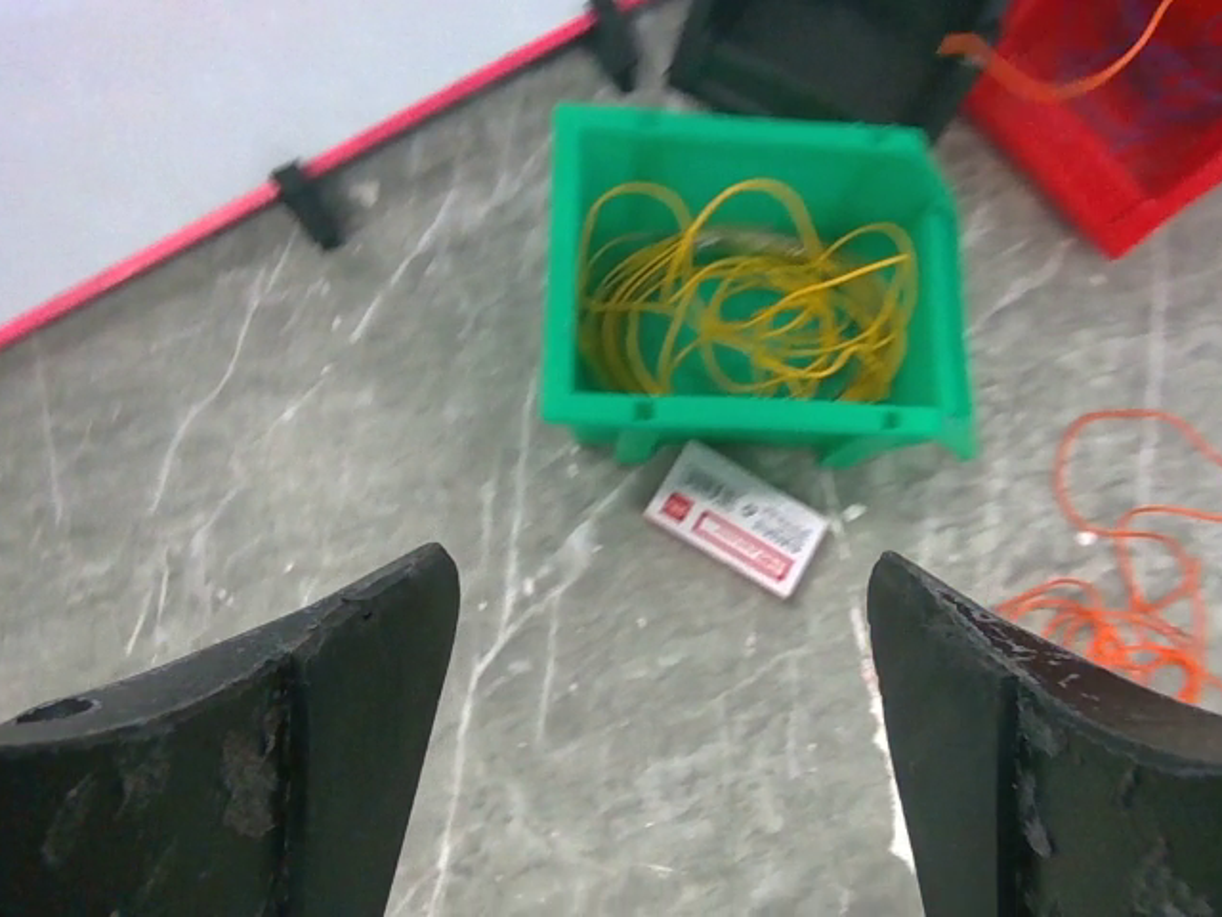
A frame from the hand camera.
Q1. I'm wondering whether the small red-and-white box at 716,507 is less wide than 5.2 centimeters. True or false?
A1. true

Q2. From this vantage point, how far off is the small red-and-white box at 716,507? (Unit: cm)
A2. roughly 34 centimeters

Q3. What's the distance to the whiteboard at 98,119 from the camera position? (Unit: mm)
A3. roughly 302 millimeters

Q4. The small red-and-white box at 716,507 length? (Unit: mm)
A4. roughly 68 millimeters

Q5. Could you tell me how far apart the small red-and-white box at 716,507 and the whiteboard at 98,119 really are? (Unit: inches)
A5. roughly 11 inches

